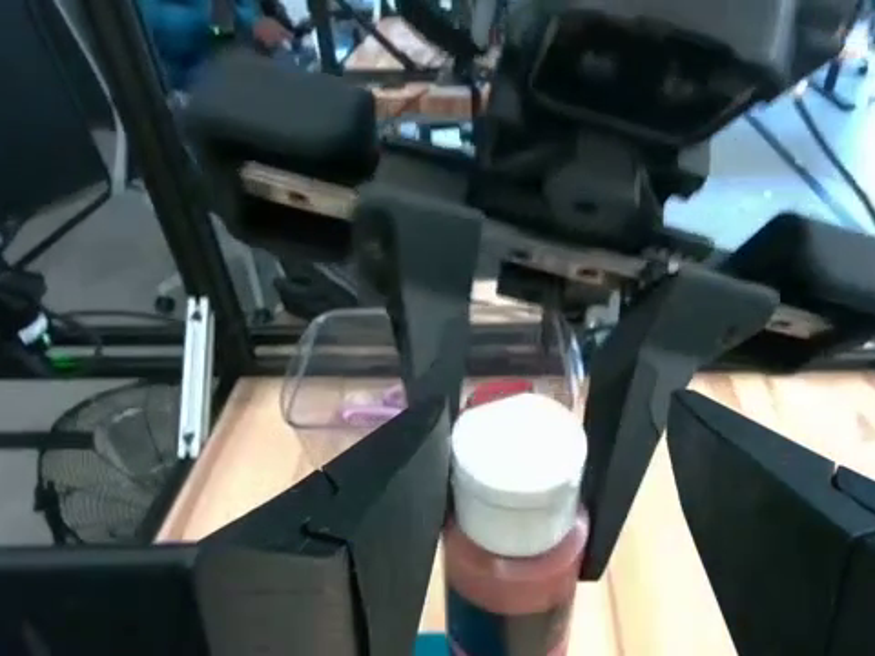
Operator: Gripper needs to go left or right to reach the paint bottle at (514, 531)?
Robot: Left
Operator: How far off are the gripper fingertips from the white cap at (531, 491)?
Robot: Around 14 millimetres
